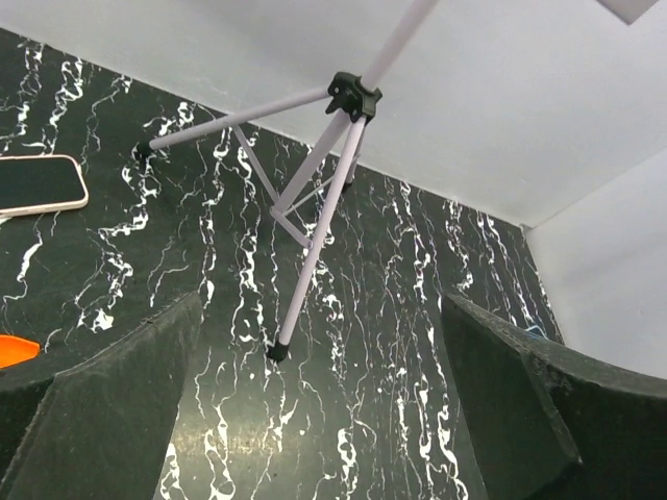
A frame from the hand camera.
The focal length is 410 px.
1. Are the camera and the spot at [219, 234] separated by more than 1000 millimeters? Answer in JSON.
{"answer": false}
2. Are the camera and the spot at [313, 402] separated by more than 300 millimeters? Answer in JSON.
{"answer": true}
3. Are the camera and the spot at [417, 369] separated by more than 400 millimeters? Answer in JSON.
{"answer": true}
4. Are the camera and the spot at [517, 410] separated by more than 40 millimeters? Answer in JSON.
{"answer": true}
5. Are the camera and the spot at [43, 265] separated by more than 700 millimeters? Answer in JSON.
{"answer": false}
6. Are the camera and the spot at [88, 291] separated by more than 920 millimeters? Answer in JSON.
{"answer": false}
